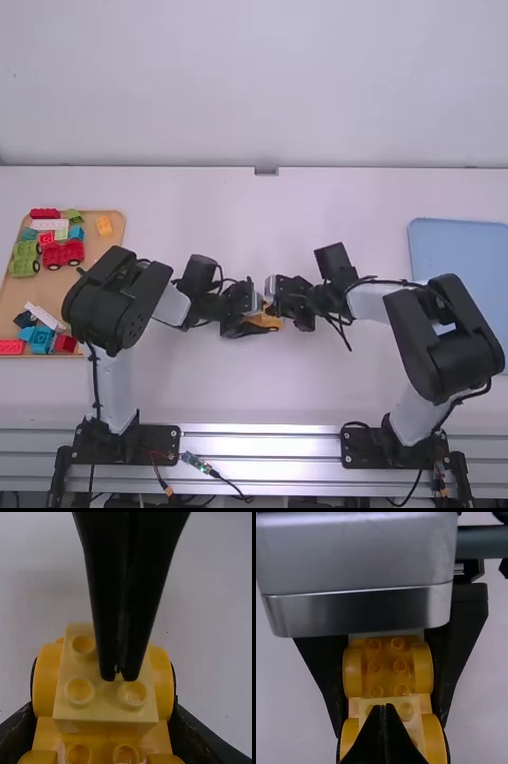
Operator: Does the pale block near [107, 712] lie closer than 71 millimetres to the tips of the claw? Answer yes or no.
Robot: Yes.
